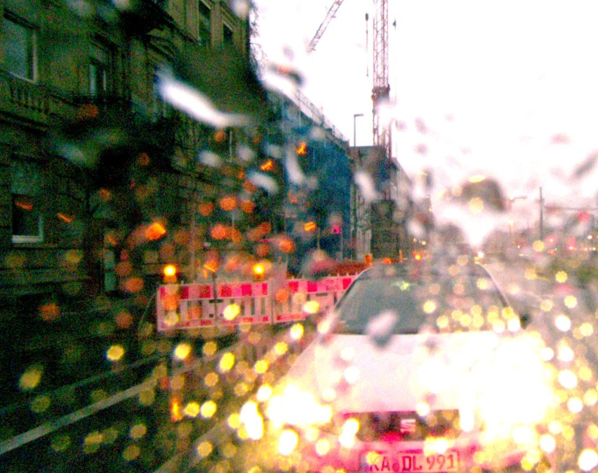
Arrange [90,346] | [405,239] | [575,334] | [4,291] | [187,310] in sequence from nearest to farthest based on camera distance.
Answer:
1. [575,334]
2. [90,346]
3. [187,310]
4. [4,291]
5. [405,239]

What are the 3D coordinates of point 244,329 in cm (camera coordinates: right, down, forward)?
(-92, 192, 1155)

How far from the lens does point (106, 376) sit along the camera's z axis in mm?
8593

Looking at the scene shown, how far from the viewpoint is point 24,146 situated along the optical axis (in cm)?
1376

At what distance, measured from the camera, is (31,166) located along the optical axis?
14.3 metres

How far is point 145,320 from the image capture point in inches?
469

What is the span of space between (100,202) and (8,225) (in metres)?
3.99

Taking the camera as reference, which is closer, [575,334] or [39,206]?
[575,334]

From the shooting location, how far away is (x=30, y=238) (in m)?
14.5

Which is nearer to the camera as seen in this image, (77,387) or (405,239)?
(77,387)

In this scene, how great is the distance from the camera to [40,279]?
14.0m

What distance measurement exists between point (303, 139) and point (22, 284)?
56.1 feet

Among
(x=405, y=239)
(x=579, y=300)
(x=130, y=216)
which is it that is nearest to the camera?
(x=579, y=300)

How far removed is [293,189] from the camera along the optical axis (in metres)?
25.6

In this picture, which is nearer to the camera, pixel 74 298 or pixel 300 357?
pixel 300 357

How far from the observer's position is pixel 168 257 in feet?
62.1

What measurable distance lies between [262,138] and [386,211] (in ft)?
37.9

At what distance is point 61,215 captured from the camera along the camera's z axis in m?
14.6

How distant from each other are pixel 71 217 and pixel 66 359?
5659mm

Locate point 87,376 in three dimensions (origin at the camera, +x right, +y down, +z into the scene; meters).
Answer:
(-2.81, 2.04, 8.67)

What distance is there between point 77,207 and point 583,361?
12753 mm

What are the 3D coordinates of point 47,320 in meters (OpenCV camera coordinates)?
(-5.26, 1.96, 13.95)

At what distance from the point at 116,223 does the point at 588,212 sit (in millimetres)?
34579
